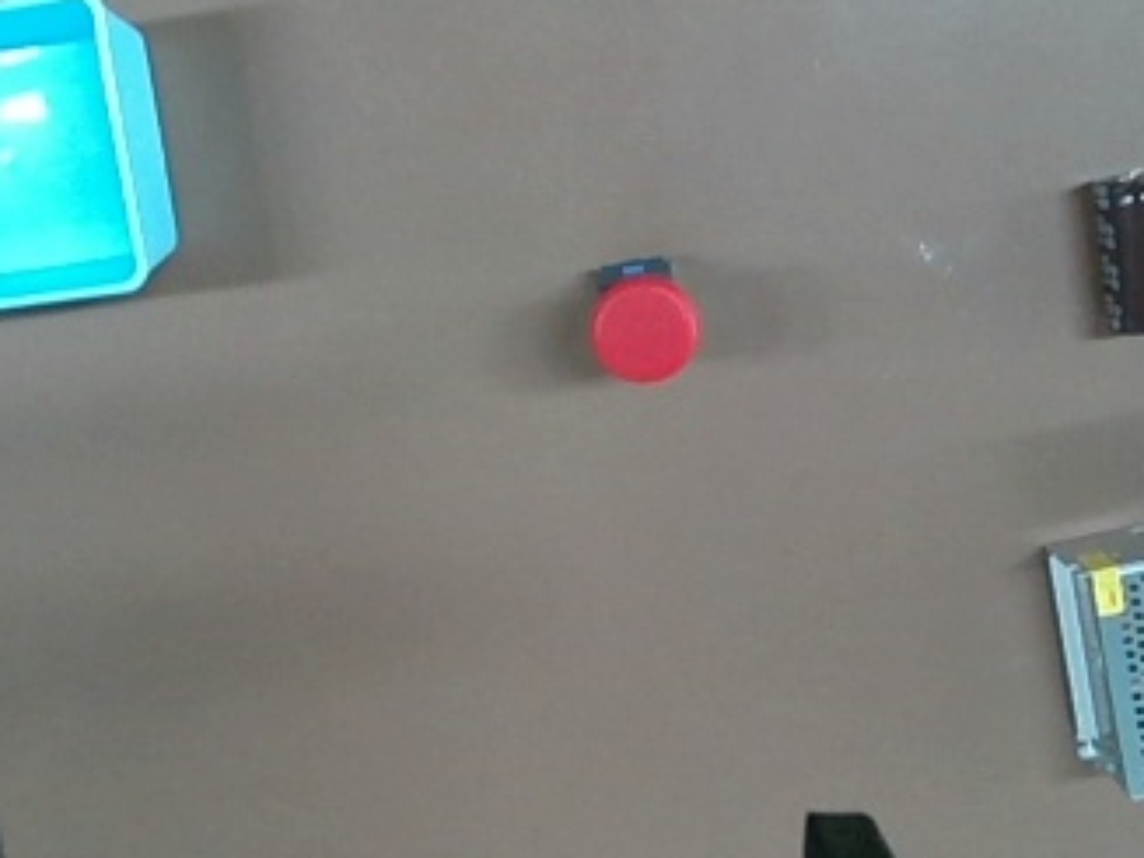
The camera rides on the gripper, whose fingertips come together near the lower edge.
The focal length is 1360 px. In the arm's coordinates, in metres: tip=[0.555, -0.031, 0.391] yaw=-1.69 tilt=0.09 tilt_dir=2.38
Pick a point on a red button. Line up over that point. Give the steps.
Red button: at (645, 313)
Where the gripper would land: (525, 333)
Gap right in the picture ≈ 0.046 m
Gap up in the picture ≈ 0.018 m
Picture right, in the arm's axes = (cos(yaw), sin(yaw)) = (cos(-1.69), sin(-1.69)) = (-0.119, -0.993)
Picture up, in the arm's axes = (-sin(yaw), cos(yaw)) = (0.993, -0.119)
Move = gap right × picture right + gap up × picture up = 0.046 × (-0.119, -0.993) + 0.018 × (0.993, -0.119) = (0.012, -0.048) m
Target = tip + move = (0.555, -0.031) + (0.012, -0.048) = (0.567, -0.079) m
Length of the move = √(0.012² + (-0.048)²) = 0.049 m
Lined up to begin with (within 0.02 m)? 0.049 ≥ 0.02, so no
